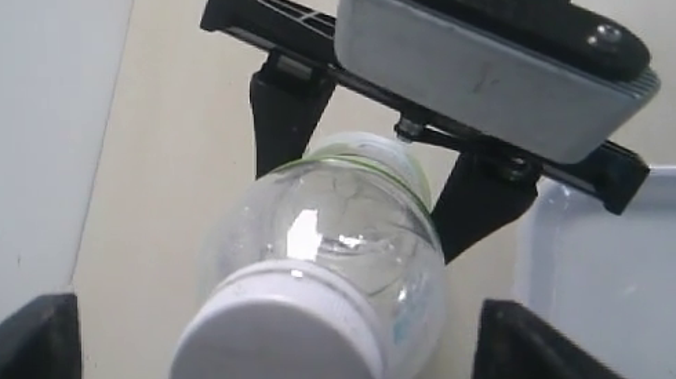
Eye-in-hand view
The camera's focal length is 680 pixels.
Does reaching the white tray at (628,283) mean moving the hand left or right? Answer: Right.
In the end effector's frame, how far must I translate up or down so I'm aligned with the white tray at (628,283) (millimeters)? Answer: 82 millimeters down.
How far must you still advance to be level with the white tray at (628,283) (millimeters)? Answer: 164 millimeters.
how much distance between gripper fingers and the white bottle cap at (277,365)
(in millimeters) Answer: 14 millimeters.
